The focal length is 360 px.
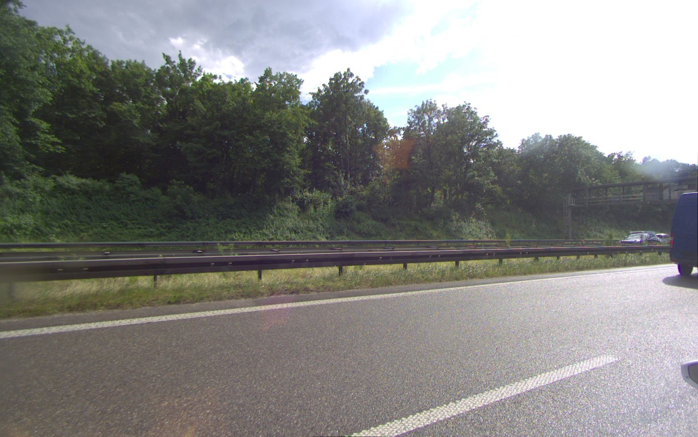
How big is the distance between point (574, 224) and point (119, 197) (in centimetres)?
6658

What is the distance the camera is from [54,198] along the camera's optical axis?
2710 cm

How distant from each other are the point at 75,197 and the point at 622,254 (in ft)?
114

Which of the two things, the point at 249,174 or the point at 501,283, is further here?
the point at 249,174

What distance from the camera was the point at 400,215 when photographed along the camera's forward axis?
143 ft

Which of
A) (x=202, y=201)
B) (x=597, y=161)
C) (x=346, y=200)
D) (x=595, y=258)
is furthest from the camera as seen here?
(x=597, y=161)

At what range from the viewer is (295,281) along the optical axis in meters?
7.56

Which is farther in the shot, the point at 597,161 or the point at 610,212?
the point at 610,212

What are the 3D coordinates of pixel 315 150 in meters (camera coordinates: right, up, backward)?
(-5.30, 9.90, -52.73)

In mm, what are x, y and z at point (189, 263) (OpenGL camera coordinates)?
(-3056, -770, -6767)

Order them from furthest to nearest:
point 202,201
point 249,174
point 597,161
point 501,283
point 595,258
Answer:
point 597,161 → point 249,174 → point 202,201 → point 595,258 → point 501,283

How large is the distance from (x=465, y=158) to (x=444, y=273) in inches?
1743

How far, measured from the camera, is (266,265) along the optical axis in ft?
24.6

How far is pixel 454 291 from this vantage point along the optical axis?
7.66 m

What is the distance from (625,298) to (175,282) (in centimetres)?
920

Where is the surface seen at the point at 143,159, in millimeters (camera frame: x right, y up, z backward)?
(-22099, 6302, -38021)

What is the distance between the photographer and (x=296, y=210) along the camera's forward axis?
37.2m

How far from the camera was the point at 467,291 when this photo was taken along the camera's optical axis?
775 cm

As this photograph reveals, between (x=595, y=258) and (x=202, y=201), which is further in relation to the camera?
(x=202, y=201)

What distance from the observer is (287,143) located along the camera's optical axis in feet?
111

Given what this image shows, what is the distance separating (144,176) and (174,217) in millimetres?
17847

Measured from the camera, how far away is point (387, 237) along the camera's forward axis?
112 feet

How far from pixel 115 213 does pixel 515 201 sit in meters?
56.3
